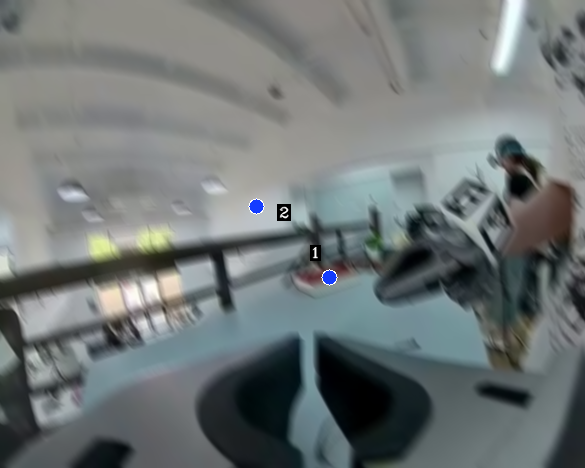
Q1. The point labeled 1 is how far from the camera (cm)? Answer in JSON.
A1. {"result_cm": 85.0}

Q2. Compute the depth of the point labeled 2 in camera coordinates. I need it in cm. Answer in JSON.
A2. {"result_cm": 552.5}

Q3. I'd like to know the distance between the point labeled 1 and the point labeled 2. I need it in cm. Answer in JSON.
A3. {"result_cm": 495.3}

